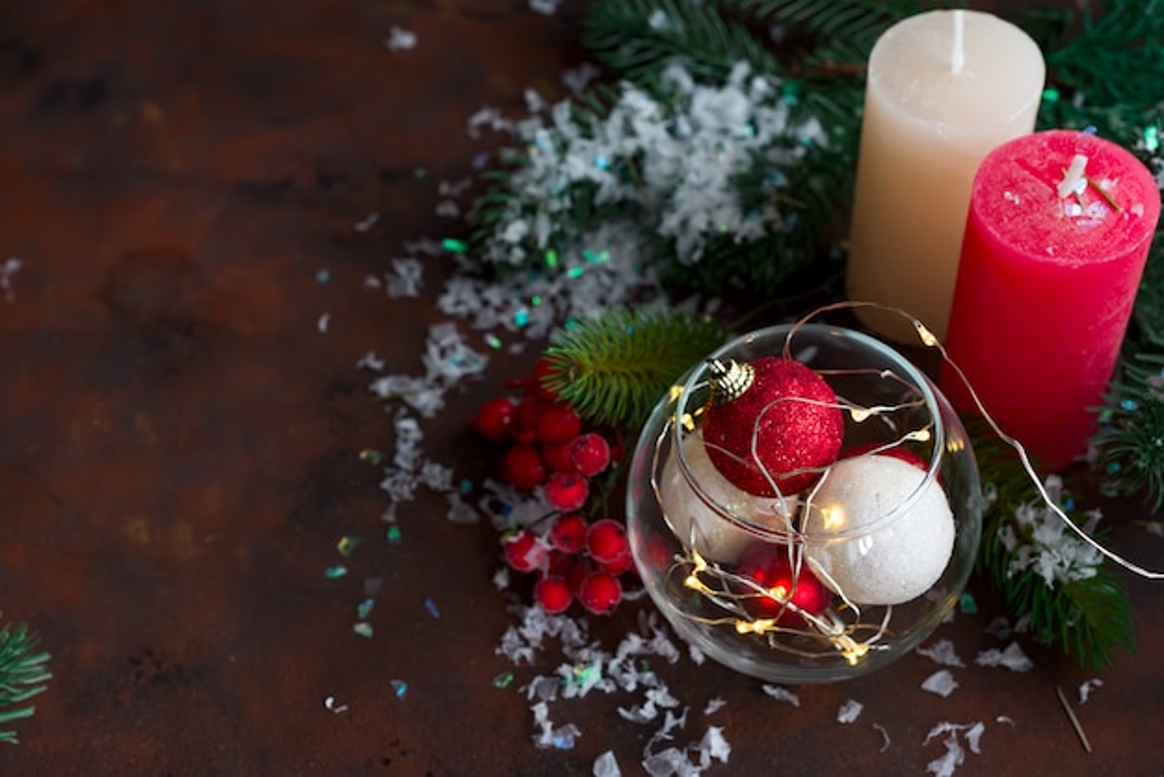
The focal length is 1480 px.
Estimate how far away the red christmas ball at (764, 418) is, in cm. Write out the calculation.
Edges: (701, 426), (844, 426)
Real size ≈ 5.8 cm
Size in pixels = 844 − 701 = 143 px
Depth = focal length × real size / size in pixels = 1480 × 5.8 / 143 = 60.0 cm
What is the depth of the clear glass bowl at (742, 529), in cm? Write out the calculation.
Edges: (803, 325), (803, 683)
Real size ≈ 15.3 cm
Size in pixels = 683 − 325 = 358 px
Depth = focal length × real size / size in pixels = 1480 × 15.3 / 358 = 63.3 cm
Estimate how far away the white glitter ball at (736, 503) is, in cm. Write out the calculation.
Edges: (669, 452), (783, 532)
Real size ≈ 5.9 cm
Size in pixels = √((783 − 669)² + (532 − 452)²) = 139 px
Depth = focal length × real size / size in pixels = 1480 × 5.9 / 139 = 62.8 cm
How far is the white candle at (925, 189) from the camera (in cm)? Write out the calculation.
Edges: (985, 12), (862, 299)
Real size ≈ 15.6 cm
Size in pixels = √((985 − 862)² + (299 − 12)²) = 312 px
Depth = focal length × real size / size in pixels = 1480 × 15.6 / 312 = 74.0 cm
